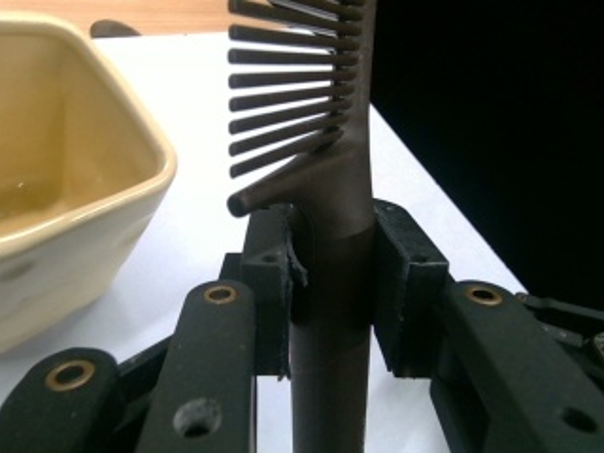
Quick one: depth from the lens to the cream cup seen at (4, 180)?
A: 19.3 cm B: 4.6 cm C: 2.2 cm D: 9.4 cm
A
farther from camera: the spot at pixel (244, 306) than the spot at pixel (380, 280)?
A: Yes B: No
B
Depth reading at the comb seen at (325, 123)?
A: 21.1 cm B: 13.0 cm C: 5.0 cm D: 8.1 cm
D
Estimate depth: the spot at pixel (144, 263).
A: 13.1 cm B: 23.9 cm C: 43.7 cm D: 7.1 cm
B
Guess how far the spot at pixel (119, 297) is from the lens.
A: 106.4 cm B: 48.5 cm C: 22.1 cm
C
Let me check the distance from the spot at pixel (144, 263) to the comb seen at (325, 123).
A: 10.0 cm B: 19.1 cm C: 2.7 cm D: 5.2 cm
B
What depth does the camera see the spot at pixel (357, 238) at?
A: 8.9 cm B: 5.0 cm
A
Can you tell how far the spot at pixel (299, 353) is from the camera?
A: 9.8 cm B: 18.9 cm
A
